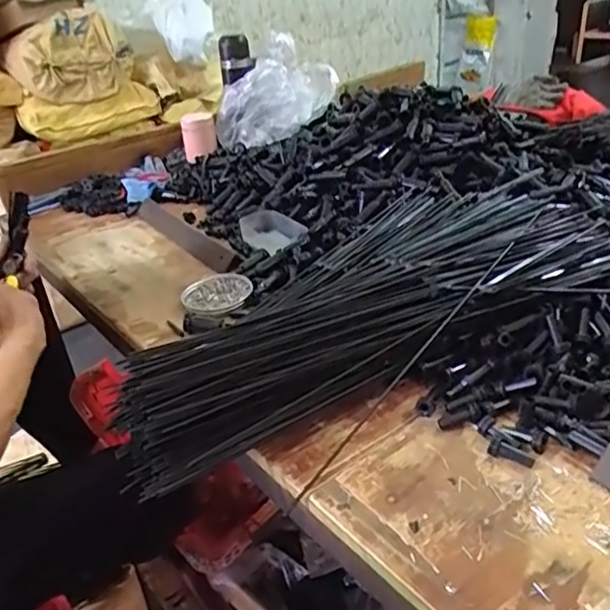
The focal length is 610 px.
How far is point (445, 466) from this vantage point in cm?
51.8

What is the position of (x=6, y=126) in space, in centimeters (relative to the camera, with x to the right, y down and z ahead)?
(-107.3, -64.2, 219.7)

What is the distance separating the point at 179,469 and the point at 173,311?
29.6cm

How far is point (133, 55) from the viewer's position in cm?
214.0

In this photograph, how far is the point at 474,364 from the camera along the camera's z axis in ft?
1.98

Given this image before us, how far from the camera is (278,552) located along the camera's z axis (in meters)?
1.07

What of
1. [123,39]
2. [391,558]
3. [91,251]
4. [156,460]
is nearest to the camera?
[391,558]

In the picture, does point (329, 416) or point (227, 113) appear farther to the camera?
point (227, 113)

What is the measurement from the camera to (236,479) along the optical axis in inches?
50.86

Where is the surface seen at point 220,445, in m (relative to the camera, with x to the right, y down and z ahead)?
(-0.073, 0.120, 0.525)

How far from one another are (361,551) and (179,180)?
0.83 m

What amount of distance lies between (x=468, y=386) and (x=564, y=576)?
197 mm

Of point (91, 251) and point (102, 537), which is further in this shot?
point (91, 251)

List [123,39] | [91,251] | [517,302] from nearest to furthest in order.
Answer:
[517,302], [91,251], [123,39]

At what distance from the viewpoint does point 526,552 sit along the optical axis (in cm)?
44.0

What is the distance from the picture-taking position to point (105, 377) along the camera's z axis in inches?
39.51

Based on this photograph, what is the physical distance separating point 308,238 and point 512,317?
30.7 cm

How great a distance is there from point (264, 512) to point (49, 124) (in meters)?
1.53

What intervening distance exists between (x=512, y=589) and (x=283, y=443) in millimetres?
223

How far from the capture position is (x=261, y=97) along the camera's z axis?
1.17 meters

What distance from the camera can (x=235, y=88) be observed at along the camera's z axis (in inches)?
47.00

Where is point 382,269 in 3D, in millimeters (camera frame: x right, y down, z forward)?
(84, -38, 667)

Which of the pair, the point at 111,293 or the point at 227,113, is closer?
the point at 111,293
